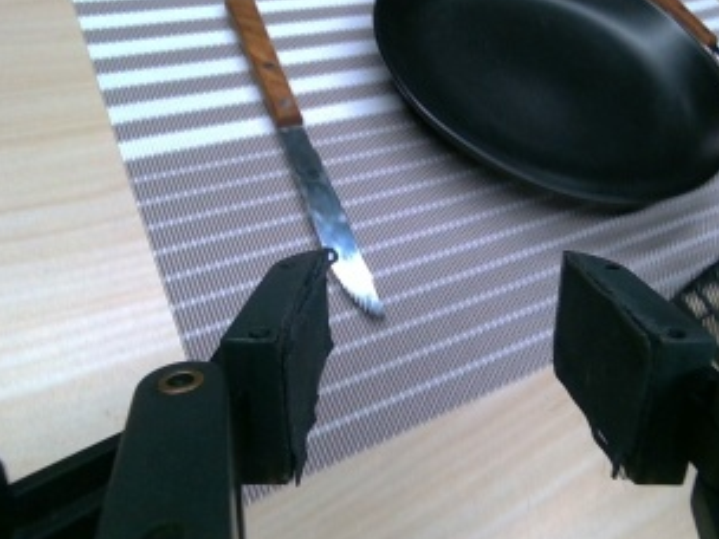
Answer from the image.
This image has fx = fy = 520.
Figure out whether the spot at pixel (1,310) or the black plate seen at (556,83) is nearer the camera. The spot at pixel (1,310) is closest.
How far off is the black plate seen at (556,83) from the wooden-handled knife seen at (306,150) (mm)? Close to 158 mm.
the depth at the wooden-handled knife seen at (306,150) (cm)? Somewhere near 24 cm.
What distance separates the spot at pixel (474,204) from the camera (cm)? 24 cm, roughly.
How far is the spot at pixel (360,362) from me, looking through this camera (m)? I'd estimate 0.20 m.
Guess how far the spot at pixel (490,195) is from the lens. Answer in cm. The depth is 25 cm.
